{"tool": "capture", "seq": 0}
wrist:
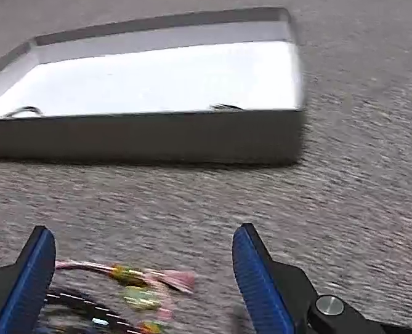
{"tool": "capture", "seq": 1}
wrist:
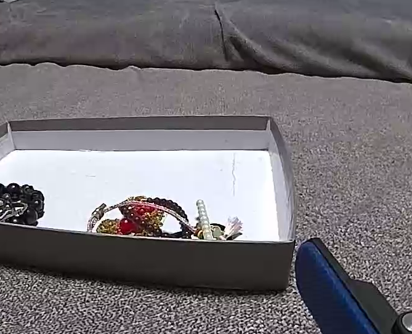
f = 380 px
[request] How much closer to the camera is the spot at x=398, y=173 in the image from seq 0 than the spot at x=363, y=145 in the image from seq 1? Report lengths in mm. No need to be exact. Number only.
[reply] 195
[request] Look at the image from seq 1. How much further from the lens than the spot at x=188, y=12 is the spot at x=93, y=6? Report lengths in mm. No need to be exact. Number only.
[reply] 211
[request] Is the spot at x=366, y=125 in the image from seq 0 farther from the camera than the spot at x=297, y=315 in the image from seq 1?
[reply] yes
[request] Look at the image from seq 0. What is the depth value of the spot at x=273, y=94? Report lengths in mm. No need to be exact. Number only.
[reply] 277
